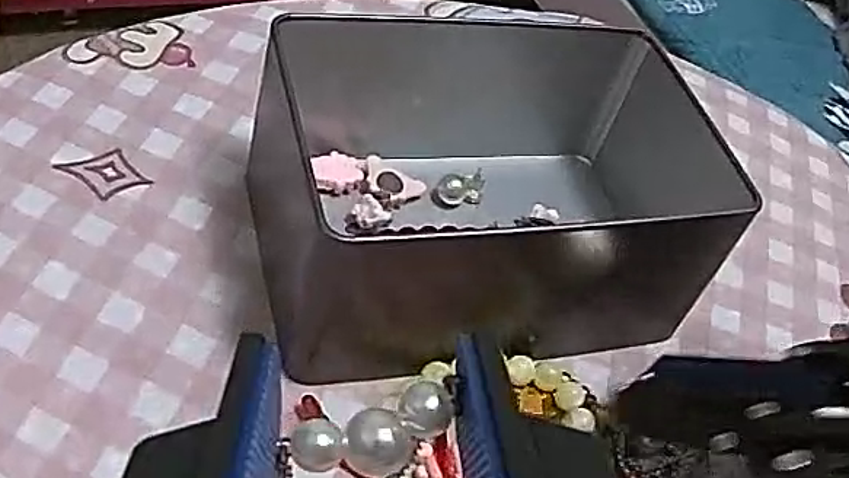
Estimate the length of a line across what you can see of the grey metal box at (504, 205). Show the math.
Real size ≈ 11.1 cm
Endpoints: (484, 20), (521, 349)
Apparent size = √((521 - 484)² + (349 - 20)²) = 331 px
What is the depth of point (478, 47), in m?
0.31
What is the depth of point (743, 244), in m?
0.35
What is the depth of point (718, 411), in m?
0.22
